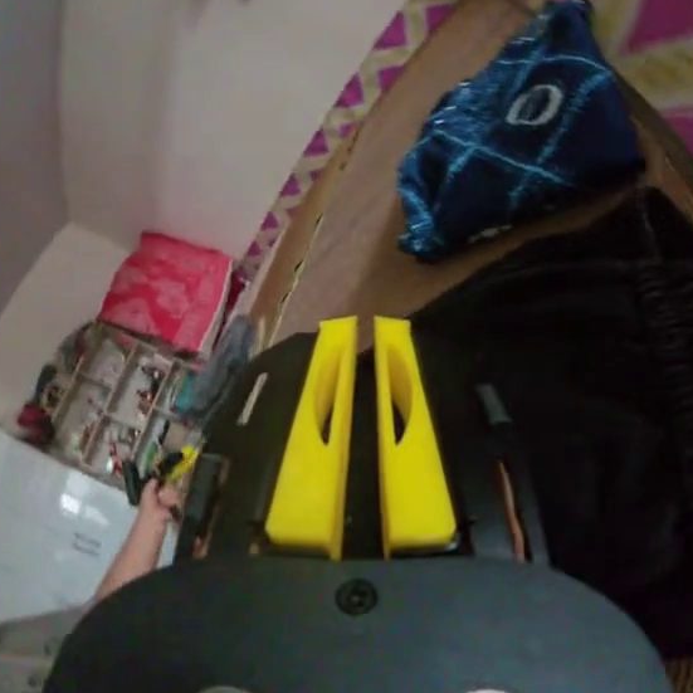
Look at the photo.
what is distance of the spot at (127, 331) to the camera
~2.99 metres
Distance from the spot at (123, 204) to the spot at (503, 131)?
~3.63 metres
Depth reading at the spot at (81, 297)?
~3.06 metres
